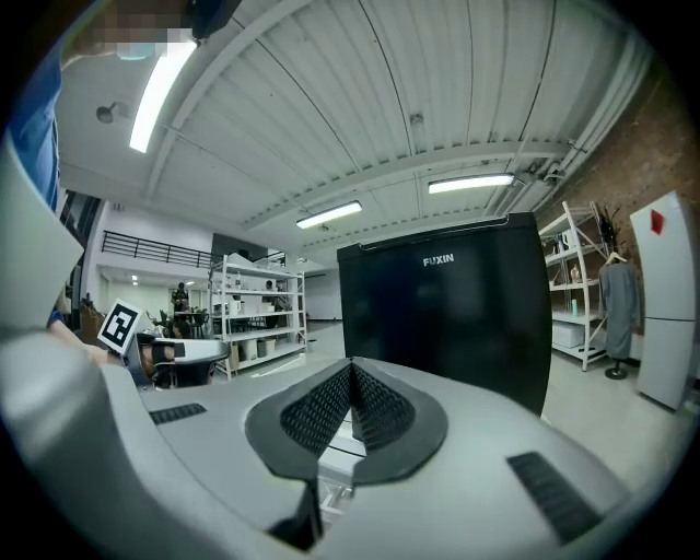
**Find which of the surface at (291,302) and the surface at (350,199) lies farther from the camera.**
surface at (291,302)

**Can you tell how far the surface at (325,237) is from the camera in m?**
4.27

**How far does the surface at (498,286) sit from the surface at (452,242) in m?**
0.10

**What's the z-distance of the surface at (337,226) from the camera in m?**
3.77

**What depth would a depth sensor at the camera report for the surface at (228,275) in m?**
2.51

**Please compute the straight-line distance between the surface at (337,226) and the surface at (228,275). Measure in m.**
2.51

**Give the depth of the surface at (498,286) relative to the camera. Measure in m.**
0.21

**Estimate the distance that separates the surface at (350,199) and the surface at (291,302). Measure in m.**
2.75

